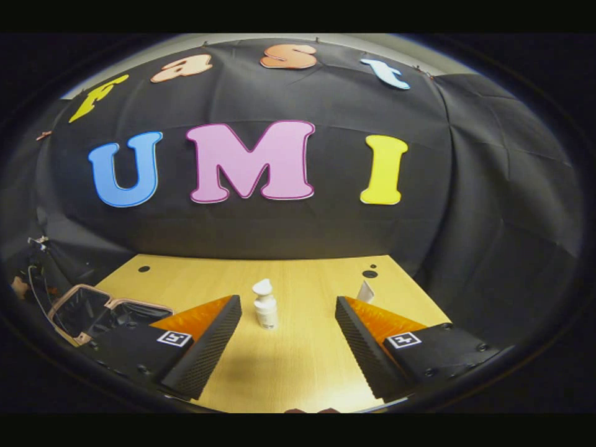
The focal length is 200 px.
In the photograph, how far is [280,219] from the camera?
0.61m

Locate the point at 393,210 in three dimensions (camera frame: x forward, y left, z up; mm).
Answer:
(650, -343, 53)

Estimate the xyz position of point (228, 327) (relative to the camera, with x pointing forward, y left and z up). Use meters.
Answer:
(0.113, 0.047, -0.082)

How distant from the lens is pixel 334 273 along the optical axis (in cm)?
63.4

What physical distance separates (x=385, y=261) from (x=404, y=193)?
302 millimetres

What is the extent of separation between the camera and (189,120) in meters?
0.45

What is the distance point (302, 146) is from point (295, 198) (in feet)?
0.59

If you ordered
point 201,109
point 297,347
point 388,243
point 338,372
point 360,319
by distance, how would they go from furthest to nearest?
point 388,243 > point 201,109 > point 297,347 > point 338,372 > point 360,319

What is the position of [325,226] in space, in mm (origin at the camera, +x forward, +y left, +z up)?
(643, -91, -10)

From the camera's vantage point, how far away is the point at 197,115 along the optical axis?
446 mm

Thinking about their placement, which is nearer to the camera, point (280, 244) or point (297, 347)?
point (297, 347)

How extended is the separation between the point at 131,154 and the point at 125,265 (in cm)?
50.5

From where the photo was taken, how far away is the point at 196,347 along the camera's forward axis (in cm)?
7.0

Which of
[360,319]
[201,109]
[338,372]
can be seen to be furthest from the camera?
[201,109]

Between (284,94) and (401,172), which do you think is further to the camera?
(401,172)

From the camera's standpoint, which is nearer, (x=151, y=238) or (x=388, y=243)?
(x=151, y=238)

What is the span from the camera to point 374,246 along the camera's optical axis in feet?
2.32

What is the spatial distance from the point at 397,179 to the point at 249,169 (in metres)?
0.49

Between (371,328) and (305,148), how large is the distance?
53.6cm

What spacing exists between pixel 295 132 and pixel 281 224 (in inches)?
12.63

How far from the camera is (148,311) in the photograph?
32.4 cm

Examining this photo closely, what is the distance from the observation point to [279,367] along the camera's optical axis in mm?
286

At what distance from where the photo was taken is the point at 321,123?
51.2 cm
